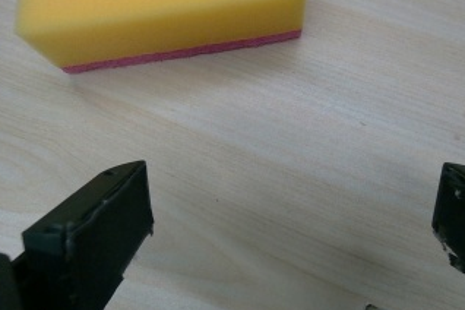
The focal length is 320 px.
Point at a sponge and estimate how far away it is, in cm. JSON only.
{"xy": [158, 16], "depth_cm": 11.7}
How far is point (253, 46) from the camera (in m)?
0.14
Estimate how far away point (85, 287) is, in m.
0.06
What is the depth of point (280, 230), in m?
0.13
